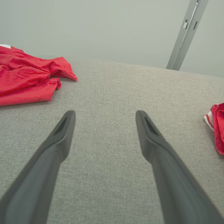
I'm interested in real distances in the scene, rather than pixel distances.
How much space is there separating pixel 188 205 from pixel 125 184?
150 mm

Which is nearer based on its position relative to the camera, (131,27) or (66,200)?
(66,200)

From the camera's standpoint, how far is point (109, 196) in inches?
7.18

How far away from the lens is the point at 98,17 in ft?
2.23

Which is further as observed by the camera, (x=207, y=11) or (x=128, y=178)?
(x=207, y=11)

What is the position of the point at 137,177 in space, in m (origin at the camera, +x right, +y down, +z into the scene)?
(0.033, 0.085, 0.201)

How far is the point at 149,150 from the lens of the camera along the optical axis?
0.273 feet

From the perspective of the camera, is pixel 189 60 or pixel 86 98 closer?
pixel 86 98

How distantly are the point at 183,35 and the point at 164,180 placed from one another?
83.9 cm

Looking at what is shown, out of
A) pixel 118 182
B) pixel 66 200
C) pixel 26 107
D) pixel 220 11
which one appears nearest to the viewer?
pixel 66 200

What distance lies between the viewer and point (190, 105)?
0.33 m

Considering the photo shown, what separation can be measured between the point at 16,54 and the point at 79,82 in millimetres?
182

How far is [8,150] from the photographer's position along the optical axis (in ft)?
0.64

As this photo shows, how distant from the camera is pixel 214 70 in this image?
0.84m

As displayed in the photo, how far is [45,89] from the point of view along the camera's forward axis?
0.900ft

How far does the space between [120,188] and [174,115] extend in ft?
0.57

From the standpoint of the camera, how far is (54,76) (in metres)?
0.34

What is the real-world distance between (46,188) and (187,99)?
1.143 feet

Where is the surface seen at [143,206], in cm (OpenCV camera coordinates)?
(3.7, 11.1, 18.2)

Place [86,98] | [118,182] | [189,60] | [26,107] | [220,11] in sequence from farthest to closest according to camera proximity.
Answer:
[189,60], [220,11], [86,98], [26,107], [118,182]

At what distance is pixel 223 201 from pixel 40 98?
30.4 cm

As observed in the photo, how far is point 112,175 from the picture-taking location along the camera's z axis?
0.20m

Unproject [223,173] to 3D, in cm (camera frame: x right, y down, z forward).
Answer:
(15.7, 8.7, 22.4)
